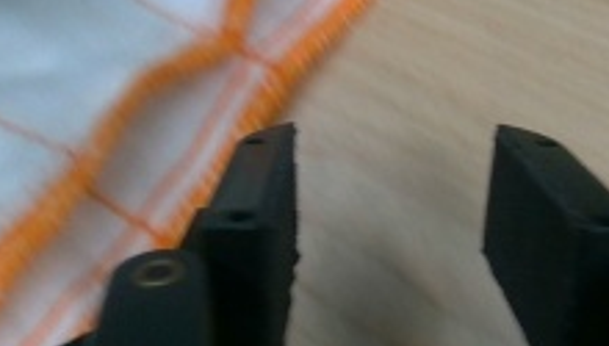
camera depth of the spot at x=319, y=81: 6 in
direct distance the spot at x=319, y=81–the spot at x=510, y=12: 2 in
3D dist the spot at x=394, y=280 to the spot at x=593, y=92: 3 in
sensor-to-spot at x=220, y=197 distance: 3 in
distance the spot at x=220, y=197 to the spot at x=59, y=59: 3 in
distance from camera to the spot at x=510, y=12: 6 in
